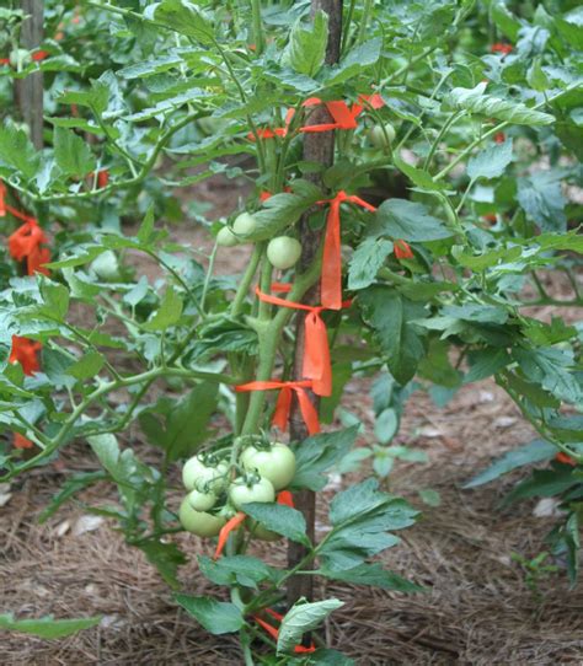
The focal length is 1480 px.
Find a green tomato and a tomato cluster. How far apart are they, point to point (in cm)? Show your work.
Green tomato: at (271, 463), depth ≈ 164.0 cm
Tomato cluster: at (234, 487), depth ≈ 163.8 cm
Offset across the image ≈ 4.8 cm
Depth offset = 164.0 - 163.8 = 0.2 cm
Total distance = √(offset across the image² + depth offset²) = √(4.8² + 0.2²) = 4.8 cm
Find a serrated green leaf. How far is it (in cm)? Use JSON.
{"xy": [497, 107], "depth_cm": 149.4}
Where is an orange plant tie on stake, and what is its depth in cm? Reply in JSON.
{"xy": [311, 339], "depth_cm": 173.5}
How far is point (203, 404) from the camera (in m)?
1.947
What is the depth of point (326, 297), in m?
1.722
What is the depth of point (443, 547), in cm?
219.8
